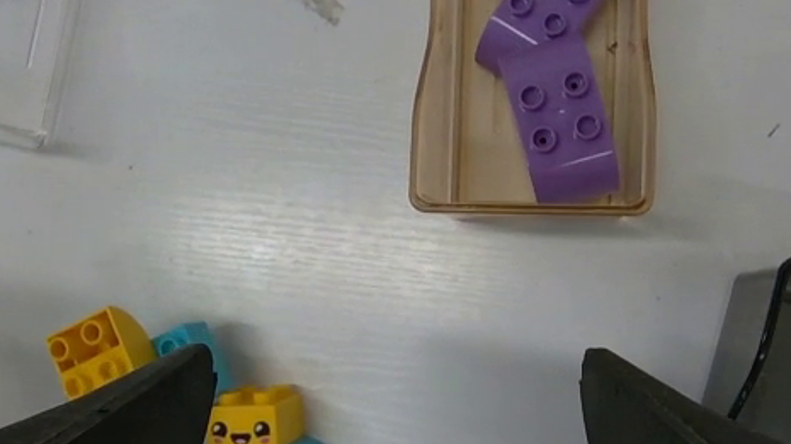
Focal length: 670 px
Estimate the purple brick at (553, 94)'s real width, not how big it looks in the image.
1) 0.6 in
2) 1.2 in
2) 1.2 in
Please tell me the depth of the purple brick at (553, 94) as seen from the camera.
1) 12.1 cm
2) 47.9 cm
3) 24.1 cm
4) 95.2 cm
3) 24.1 cm
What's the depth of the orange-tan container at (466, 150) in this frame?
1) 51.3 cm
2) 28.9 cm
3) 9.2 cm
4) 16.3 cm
2) 28.9 cm
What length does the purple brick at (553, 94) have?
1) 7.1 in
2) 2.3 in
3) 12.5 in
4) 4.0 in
2) 2.3 in
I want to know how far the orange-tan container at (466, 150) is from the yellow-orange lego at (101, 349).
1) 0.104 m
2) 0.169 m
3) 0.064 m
2) 0.169 m
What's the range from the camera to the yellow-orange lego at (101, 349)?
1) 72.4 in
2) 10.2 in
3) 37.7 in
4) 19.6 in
2) 10.2 in
